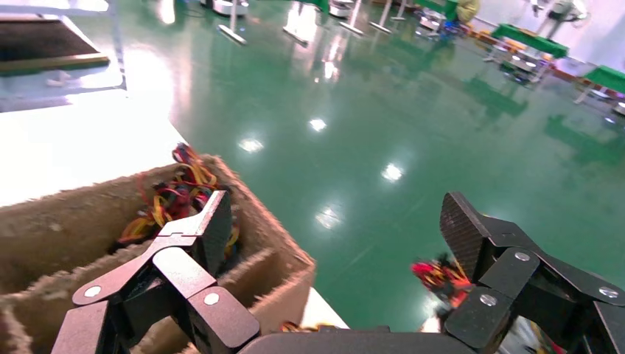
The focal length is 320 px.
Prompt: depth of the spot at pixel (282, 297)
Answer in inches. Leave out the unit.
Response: 14.9

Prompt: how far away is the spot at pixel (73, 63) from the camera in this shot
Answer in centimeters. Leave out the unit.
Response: 156.0

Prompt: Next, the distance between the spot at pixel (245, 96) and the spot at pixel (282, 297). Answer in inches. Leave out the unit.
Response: 100.2

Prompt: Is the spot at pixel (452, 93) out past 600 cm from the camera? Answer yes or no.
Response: no

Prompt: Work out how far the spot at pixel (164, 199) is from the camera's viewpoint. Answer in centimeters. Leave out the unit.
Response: 45.1

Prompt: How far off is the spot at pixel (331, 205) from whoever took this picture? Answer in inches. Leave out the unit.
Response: 76.4

